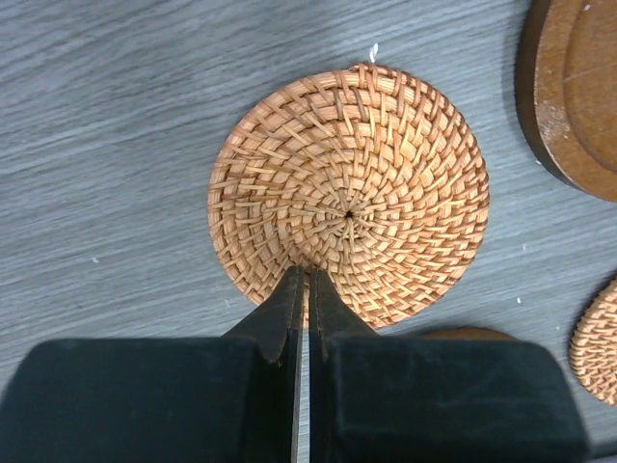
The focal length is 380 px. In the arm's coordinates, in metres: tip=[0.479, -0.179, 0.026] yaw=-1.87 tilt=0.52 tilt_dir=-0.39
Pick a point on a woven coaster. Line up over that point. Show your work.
Woven coaster: pixel (352, 176)
Where the gripper would land: (302, 267)
Gap right in the image: about 0.015 m
Gap up in the image: about 0.041 m
Image right, in the arm's axes = (cos(yaw), sin(yaw)) = (cos(-1.87), sin(-1.87)) = (-0.295, -0.956)
Image up, in the arm's axes = (-sin(yaw), cos(yaw)) = (0.956, -0.295)
Move = gap right * image right + gap up * image up = 0.015 * (-0.295, -0.956) + 0.041 * (0.956, -0.295) = (0.035, -0.026) m
Target = tip + move = (0.479, -0.179) + (0.035, -0.026) = (0.514, -0.205) m
Length of the move = sqrt(0.035^2 + (-0.026)^2) = 0.044 m
Lined up to begin with (within 0.02 m)? 0.044 >= 0.02, so no
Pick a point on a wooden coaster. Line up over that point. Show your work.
Wooden coaster: pixel (566, 63)
Where the gripper would land: (302, 267)
Gap right in the image: about 0.082 m
Gap up in the image: about 0.079 m
Image right, in the arm's axes = (cos(yaw), sin(yaw)) = (cos(-1.87), sin(-1.87)) = (-0.295, -0.956)
Image up, in the arm's axes = (-sin(yaw), cos(yaw)) = (0.956, -0.295)
Move = gap right * image right + gap up * image up = 0.082 * (-0.295, -0.956) + 0.079 * (0.956, -0.295) = (0.051, -0.102) m
Target = tip + move = (0.479, -0.179) + (0.051, -0.102) = (0.530, -0.281) m
Length of the move = sqrt(0.051^2 + (-0.102)^2) = 0.114 m
Lined up to begin with (within 0.02 m)? 0.114 >= 0.02, so no
